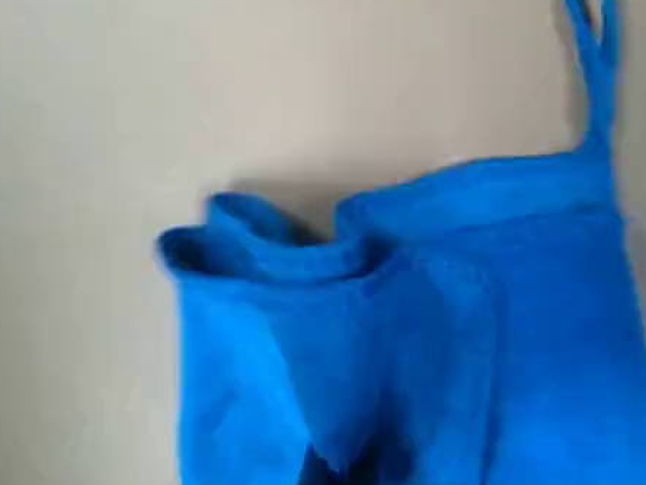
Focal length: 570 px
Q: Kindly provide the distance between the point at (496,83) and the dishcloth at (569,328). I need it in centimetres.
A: ~6.9 centimetres
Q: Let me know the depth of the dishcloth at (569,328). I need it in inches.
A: ~5.8 inches
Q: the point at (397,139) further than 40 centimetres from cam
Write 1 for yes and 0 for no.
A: 0
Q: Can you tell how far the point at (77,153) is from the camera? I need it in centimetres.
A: ~18.7 centimetres
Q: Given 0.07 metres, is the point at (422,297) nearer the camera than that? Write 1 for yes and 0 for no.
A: 0
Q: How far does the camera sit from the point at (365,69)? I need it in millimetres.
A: ~155 millimetres
